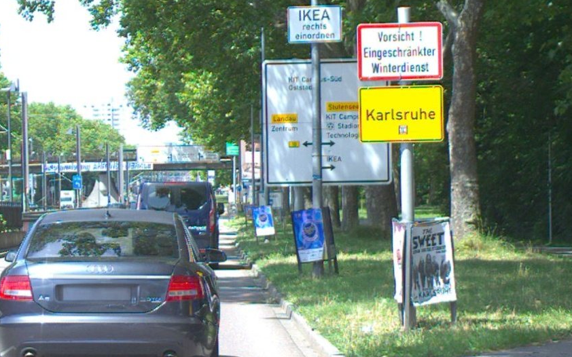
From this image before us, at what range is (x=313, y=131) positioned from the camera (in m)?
59.9

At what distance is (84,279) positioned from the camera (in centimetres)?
1738

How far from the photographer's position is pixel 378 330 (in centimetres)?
2480

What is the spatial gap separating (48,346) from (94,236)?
108 centimetres

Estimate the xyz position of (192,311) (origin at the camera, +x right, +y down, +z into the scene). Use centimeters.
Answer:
(-70, 99, 1750)

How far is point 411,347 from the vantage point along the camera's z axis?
21.7 metres

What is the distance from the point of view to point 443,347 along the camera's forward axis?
21.3 meters

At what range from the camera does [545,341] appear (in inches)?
903

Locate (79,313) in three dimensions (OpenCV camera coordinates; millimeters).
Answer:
(-1543, 1008, 17365)

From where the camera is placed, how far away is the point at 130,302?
57.3 ft

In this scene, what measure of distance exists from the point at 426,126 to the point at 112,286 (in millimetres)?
8190

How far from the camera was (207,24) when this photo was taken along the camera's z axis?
72.1 metres

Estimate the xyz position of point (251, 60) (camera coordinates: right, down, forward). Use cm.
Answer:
(-108, -374, 7399)

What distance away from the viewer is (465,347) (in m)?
21.3

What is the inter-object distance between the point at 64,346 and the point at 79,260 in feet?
2.17
